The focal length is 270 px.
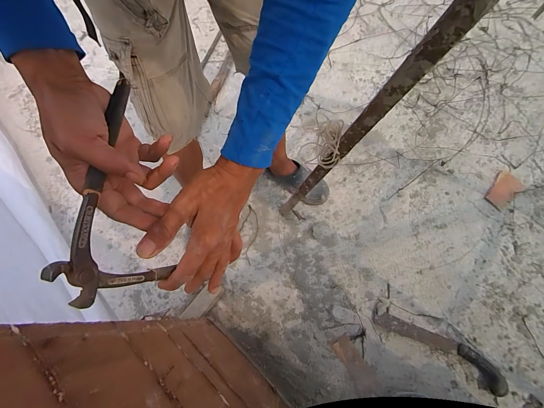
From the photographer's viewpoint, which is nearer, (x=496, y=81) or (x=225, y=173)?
(x=225, y=173)

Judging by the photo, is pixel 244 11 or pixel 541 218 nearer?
pixel 244 11

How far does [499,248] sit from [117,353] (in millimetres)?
1087

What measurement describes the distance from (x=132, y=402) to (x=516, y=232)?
1148mm

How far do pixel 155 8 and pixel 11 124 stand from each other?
1.189 meters

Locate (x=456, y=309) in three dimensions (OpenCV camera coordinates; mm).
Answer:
(562, 322, 831)

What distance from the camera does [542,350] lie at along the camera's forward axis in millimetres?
785

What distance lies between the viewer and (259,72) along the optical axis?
0.804 feet

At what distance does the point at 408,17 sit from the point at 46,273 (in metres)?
1.660

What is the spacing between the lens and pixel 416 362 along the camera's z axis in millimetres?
790

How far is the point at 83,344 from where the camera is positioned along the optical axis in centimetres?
26.0

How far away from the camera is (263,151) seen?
280 millimetres

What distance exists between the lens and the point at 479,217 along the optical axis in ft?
3.045

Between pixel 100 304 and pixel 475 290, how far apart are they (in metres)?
1.190

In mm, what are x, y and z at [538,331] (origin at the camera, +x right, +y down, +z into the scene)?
(786, 375, 807)

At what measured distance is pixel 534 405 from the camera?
73.7 cm

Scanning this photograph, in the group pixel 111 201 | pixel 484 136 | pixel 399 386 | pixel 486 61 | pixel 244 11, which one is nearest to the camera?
pixel 111 201

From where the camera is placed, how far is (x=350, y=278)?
34.27 inches

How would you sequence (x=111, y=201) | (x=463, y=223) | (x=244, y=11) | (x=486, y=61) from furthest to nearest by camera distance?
1. (x=486, y=61)
2. (x=463, y=223)
3. (x=244, y=11)
4. (x=111, y=201)

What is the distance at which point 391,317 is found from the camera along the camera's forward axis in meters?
0.819

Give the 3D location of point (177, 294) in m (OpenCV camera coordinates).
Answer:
(-0.307, 0.292, 0.864)

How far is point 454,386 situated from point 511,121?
94.9 cm
